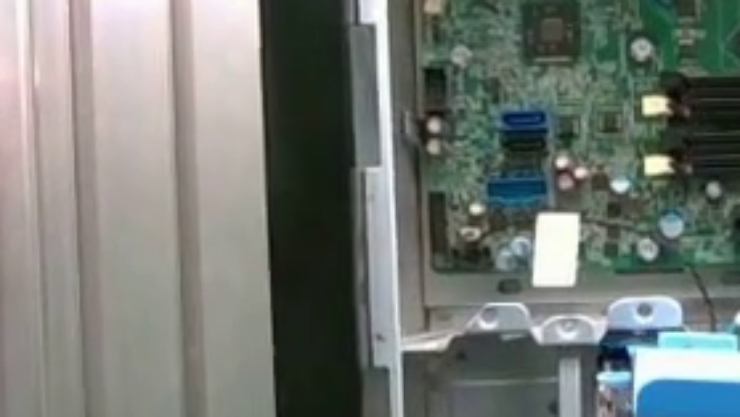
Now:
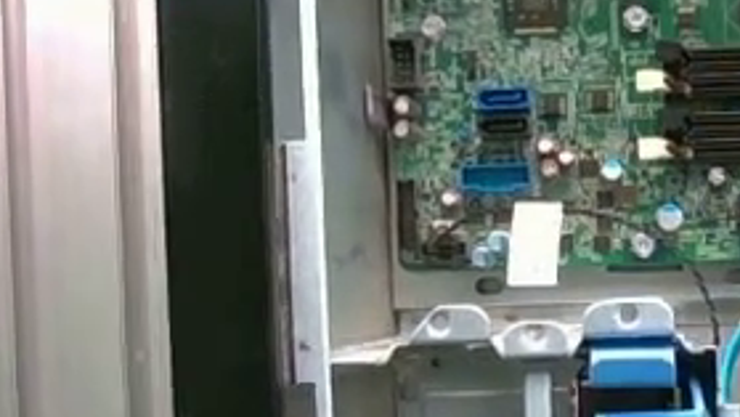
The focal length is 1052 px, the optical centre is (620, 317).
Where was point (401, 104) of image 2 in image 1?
[433, 125]
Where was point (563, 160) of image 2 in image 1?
[577, 175]
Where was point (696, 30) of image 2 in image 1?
[694, 59]
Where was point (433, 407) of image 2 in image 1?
[459, 395]
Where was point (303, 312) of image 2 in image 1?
[379, 308]
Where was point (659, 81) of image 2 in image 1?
[662, 105]
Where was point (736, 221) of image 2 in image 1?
[730, 230]
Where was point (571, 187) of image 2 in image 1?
[584, 199]
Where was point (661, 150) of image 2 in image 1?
[664, 166]
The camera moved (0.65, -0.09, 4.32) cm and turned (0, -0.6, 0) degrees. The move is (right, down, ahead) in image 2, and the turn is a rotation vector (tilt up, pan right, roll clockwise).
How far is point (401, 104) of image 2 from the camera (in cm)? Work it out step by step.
In image 1: (433, 125)
Lens distortion: small
Without the rotation = (433, 125) rotated by (0, 0.6, 0) degrees = (444, 125)
Disparity in x = 444 - 401 = 43 px
Pixels from centre = 444 - 620 = -176 px
Depth = (focal length × move right - pixels from centre × move ahead) / disparity = (1052 × 0.65 - (-176) × 4.32) / 43 = (683.8 - (-760.32)) / 43 = 1444.12 / 43 = 33.6 cm
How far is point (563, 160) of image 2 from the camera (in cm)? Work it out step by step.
In image 1: (577, 175)
Lens distortion: small
Without the rotation = (577, 175) rotated by (0, 0.6, 0) degrees = (588, 175)
Disparity in x = 588 - 563 = 25 px
Pixels from centre = 588 - 620 = -32 px
Depth = (focal length × move right - pixels from centre × move ahead) / disparity = (1052 × 0.65 - (-32) × 4.32) / 25 = (683.8 - (-138.24)) / 25 = 822.04 / 25 = 32.9 cm
